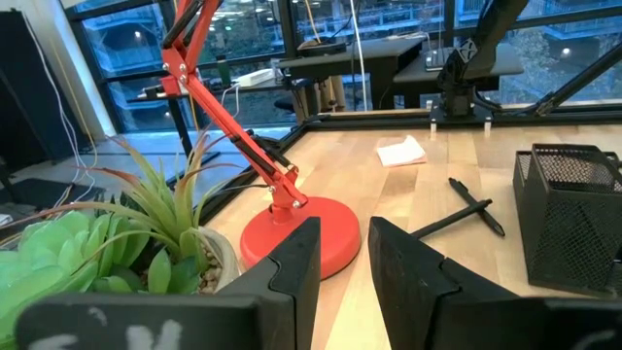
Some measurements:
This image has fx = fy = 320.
- depth to the spot at pixel <276, 189>: 14.8 inches
- depth to the spot at pixel <95, 56>: 165.5 inches
- depth to the spot at pixel <478, 40>: 22.8 inches
- depth to the spot at pixel <149, 114>: 171.8 inches
